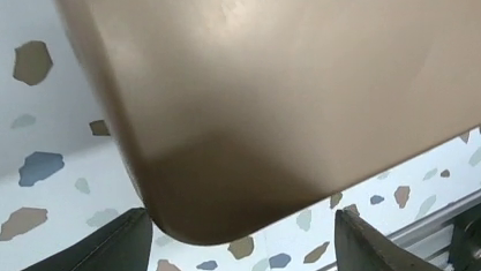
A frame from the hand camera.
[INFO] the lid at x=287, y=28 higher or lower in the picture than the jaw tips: Higher.
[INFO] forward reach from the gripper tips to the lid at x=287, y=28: 1.2 centimetres.
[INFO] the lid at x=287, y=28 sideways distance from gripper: Right by 1.3 centimetres.
